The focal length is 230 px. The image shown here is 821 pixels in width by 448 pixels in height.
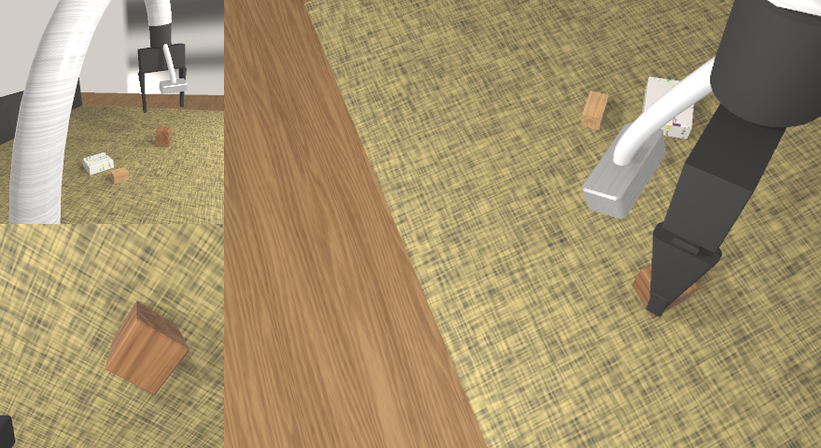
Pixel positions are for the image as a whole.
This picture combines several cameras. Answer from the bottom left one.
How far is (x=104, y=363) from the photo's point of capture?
20.6 centimetres

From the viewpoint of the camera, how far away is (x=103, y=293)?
0.605 feet

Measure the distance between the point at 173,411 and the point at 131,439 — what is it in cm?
5.6

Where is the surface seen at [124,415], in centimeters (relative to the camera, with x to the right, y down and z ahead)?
(1.3, 7.9, 22.5)

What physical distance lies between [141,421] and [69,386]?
0.262 ft

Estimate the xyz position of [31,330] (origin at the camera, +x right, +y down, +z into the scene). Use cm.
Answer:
(-6.9, -0.5, 20.2)

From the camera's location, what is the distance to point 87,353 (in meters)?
0.205

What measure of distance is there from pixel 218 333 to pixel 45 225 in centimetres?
15.8

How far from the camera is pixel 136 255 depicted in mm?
172

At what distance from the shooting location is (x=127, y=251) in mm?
171

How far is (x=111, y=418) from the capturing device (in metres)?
0.227

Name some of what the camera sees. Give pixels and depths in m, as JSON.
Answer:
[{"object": "block", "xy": [146, 349], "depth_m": 0.140}]

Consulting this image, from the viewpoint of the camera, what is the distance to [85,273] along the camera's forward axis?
0.180 m

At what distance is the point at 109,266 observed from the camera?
0.177 m
